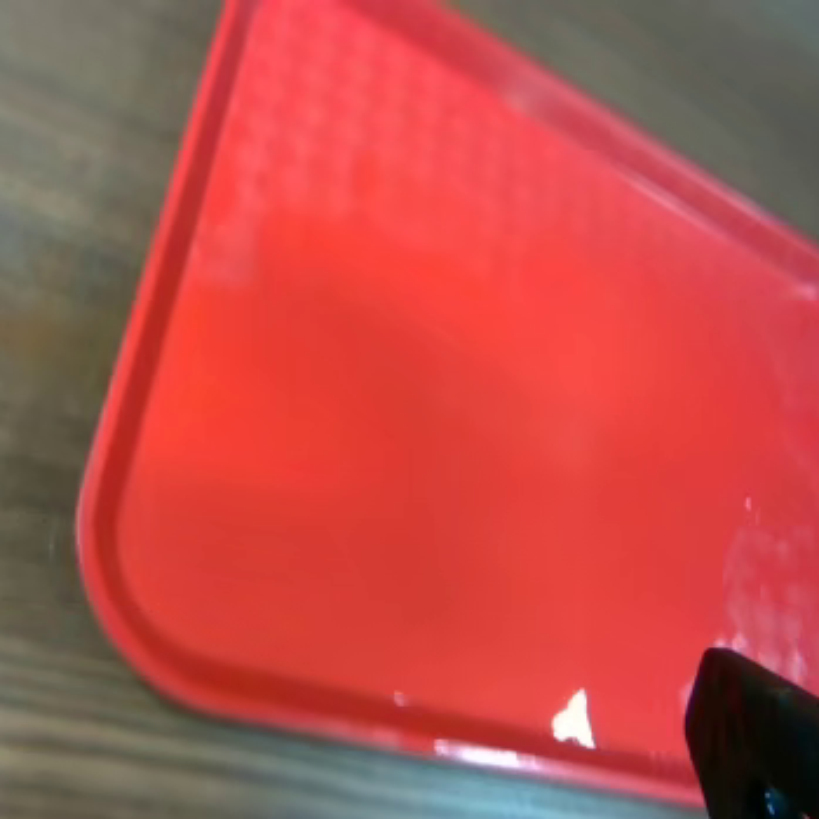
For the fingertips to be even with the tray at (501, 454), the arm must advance 179 mm.
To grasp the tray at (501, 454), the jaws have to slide right.
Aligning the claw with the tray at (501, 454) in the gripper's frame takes 71 mm to the right and 62 mm down.
